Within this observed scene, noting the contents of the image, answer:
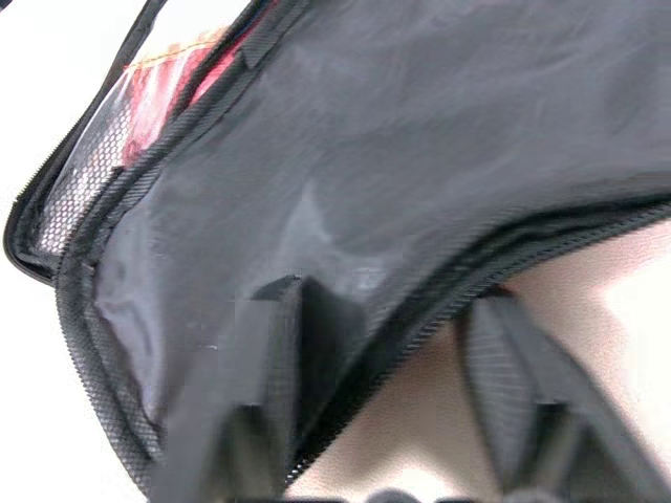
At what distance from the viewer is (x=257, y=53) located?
139 millimetres

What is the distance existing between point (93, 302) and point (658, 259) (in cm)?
16.1

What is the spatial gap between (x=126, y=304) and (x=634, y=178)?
13.5 centimetres

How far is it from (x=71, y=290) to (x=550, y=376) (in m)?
0.139

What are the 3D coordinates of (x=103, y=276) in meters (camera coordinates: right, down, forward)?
(-0.075, 0.008, 0.136)

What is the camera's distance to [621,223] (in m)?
0.082

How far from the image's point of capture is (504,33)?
0.109m

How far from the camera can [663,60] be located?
0.094m

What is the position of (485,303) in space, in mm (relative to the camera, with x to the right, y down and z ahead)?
(29, 10, 76)

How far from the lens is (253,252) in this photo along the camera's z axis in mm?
116

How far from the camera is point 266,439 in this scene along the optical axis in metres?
0.065

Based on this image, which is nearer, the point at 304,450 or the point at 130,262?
the point at 304,450

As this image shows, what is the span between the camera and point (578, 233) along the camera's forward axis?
8.2cm

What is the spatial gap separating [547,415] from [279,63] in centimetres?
12.7

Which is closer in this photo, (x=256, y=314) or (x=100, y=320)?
(x=256, y=314)

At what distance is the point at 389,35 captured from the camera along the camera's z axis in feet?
0.403

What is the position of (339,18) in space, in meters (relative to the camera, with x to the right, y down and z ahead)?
(0.003, -0.077, 0.136)

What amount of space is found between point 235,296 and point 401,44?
86mm

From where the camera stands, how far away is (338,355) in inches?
3.44

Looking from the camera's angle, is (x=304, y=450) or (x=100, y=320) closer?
(x=304, y=450)

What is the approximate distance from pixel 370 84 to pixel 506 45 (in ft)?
0.123
